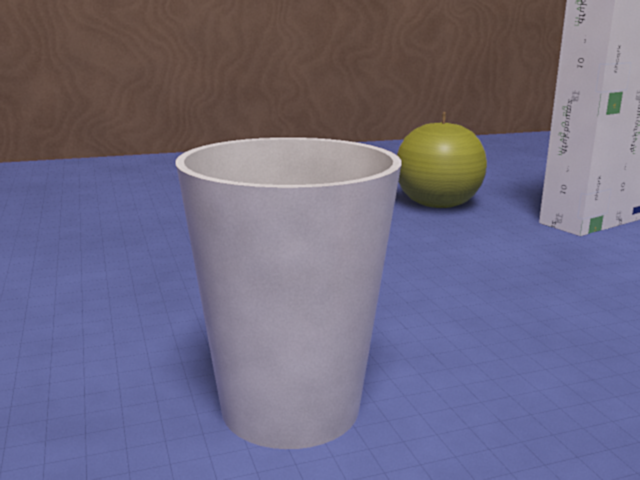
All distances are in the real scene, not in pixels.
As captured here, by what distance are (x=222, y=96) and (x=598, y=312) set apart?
54.5 cm

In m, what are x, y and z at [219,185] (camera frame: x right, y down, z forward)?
(-0.034, -0.019, 0.230)

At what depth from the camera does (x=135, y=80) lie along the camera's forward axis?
2.538 ft

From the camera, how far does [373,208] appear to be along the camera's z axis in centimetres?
24.2

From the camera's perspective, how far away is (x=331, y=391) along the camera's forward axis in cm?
26.7

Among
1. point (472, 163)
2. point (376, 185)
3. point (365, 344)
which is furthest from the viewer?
point (472, 163)

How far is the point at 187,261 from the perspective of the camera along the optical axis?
47.2 centimetres

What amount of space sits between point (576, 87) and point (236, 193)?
0.374 m

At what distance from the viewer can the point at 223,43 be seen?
0.793m

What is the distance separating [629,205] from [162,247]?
15.01 inches

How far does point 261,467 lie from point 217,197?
0.358ft

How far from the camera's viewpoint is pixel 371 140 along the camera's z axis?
895mm

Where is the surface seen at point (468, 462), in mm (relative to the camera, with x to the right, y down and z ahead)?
(59, 89, 267)

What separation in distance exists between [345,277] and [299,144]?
3.29 inches

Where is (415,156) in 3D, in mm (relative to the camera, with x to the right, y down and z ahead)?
(81, -71, 570)

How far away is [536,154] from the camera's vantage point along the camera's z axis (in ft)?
2.713

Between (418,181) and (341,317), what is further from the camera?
(418,181)

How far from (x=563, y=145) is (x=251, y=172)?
1.053ft

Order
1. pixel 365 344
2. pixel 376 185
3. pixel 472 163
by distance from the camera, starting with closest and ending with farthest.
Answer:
pixel 376 185 < pixel 365 344 < pixel 472 163

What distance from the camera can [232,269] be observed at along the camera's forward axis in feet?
0.798

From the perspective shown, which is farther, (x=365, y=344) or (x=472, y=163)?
(x=472, y=163)

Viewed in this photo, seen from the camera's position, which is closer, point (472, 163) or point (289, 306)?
point (289, 306)

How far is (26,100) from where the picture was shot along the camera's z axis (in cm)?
74.3
